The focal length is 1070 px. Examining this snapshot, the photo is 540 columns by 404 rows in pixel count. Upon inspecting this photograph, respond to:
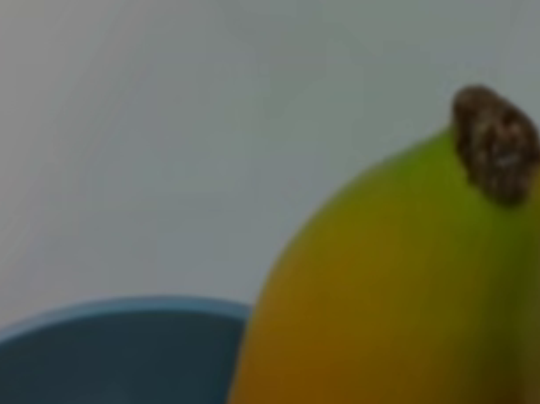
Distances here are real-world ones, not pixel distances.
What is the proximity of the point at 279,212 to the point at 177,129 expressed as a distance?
0.153 feet

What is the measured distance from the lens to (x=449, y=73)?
0.32 meters

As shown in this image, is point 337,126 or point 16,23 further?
point 16,23

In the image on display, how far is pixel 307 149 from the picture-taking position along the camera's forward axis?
12.29 inches

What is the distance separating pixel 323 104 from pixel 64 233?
86mm

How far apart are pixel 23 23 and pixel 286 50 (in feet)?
0.32

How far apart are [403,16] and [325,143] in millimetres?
51

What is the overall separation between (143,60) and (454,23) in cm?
10.0

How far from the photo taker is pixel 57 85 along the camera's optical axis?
0.35 meters

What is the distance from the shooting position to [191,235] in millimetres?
306

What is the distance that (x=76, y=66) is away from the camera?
1.148 ft

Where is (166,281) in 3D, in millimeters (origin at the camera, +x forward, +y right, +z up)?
(300, -29, -22)

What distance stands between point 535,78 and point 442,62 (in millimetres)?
28

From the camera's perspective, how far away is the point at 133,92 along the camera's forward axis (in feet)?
1.11

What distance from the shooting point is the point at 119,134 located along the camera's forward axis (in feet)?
1.09

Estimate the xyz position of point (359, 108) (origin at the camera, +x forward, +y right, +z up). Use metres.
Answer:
(0.315, 0.026, 0.028)

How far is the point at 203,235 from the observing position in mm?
305

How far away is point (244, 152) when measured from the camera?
31.7cm

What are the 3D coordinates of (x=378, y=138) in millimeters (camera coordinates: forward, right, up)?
(308, 31, 18)
